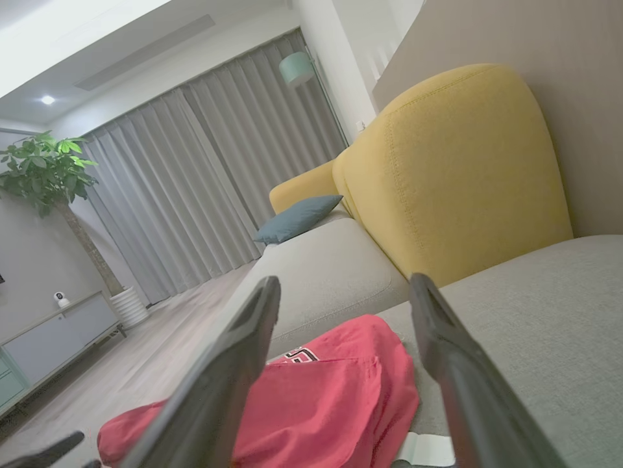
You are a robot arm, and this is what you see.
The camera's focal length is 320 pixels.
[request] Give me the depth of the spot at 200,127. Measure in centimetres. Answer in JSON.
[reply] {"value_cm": 376.3}
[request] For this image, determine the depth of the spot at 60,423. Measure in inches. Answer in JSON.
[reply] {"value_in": 66.3}
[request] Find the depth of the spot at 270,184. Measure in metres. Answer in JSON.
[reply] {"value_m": 3.836}
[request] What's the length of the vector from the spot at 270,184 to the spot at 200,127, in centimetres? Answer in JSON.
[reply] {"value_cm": 97.5}
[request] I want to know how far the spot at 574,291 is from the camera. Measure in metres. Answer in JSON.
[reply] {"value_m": 0.315}
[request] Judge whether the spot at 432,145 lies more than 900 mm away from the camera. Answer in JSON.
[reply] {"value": false}
